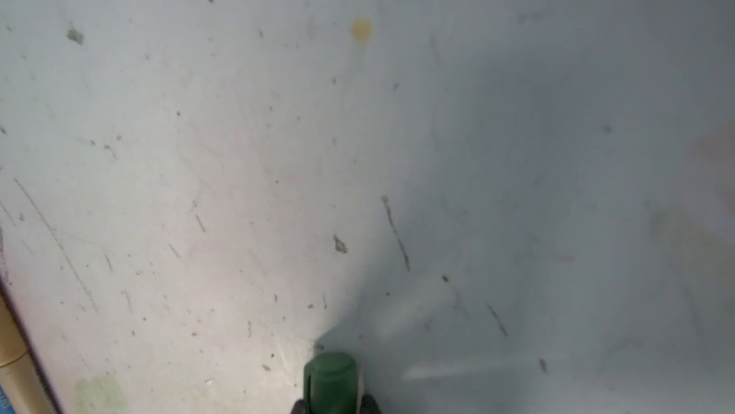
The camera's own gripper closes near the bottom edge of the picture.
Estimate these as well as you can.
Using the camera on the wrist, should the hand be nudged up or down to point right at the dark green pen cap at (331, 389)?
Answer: Up
